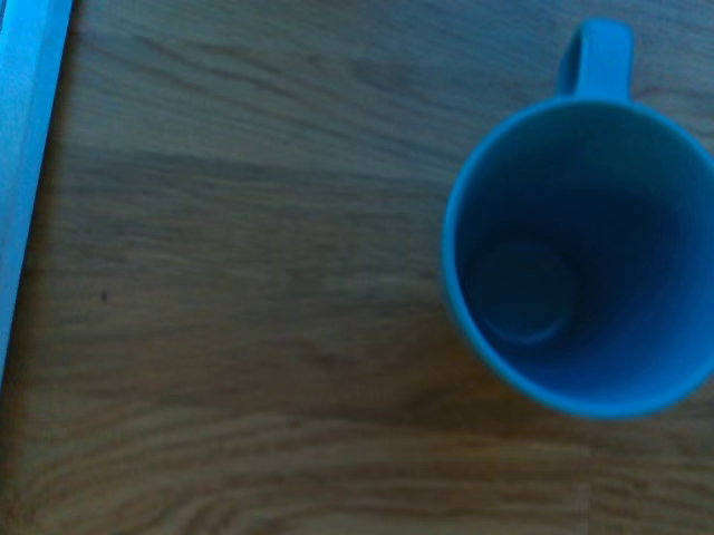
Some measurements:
From the camera's point of view, is the spot at pixel <373, 308> more than 0.1 meters away?
=> Yes
Does the gap between the lens and the mug at <580, 269> exceed 0.1 meters?
=> Yes
